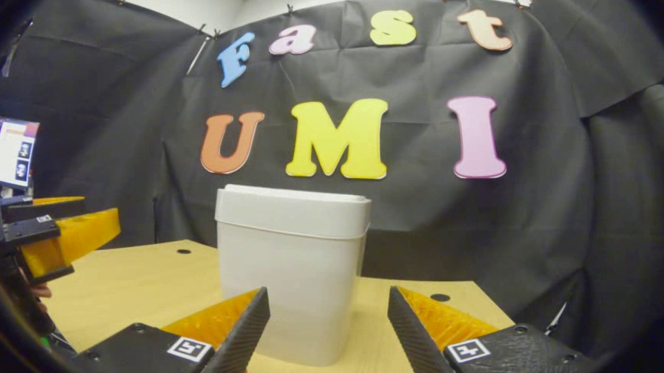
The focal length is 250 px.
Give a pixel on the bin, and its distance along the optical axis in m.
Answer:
(292,275), 0.280 m

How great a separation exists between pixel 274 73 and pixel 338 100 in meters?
0.352

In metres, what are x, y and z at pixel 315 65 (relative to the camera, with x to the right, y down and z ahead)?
(-0.064, -0.545, 0.856)

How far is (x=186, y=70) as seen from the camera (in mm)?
1060

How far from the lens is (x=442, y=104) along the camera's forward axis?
2.258ft

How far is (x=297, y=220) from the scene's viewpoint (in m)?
0.279

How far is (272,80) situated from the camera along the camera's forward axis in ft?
2.984

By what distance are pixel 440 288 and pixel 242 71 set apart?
126.0 cm

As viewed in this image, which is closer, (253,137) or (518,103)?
(518,103)

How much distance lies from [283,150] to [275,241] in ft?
2.038

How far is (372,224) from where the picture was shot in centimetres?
73.0

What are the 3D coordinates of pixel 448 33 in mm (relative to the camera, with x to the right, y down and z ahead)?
(455, -675, 682)

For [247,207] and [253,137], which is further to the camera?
[253,137]

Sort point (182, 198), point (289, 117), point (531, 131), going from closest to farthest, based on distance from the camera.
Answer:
point (531, 131) → point (289, 117) → point (182, 198)

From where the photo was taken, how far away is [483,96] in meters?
0.618

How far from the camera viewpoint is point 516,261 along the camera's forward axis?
22.29 inches

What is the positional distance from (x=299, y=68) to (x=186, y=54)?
0.816m

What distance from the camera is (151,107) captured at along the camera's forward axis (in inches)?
36.02
